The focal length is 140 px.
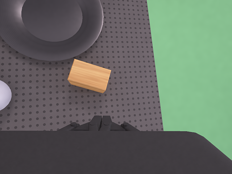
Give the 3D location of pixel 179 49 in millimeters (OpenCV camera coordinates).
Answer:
(676, -400, 1427)

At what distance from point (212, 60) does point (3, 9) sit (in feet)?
5.822

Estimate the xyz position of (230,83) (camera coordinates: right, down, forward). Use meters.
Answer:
(1.264, -0.042, 1.487)

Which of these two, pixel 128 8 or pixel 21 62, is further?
pixel 128 8

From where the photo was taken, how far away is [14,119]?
9.86 inches

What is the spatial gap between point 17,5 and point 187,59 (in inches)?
59.21

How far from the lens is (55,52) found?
10.71 inches

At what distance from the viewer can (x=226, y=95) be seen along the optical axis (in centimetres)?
145.1

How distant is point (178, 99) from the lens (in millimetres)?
1334

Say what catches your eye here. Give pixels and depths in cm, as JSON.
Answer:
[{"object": "plate", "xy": [50, 26], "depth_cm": 28.6}, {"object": "block", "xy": [89, 76], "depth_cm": 23.8}]

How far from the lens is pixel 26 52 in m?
0.259

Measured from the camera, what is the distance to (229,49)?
5.111 ft

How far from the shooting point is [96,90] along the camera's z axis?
0.266 meters

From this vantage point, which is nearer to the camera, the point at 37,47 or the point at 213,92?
the point at 37,47

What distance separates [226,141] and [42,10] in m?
1.819

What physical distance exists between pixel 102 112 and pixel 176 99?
121.5 cm

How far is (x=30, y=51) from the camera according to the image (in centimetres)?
26.2

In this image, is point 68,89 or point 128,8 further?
point 128,8
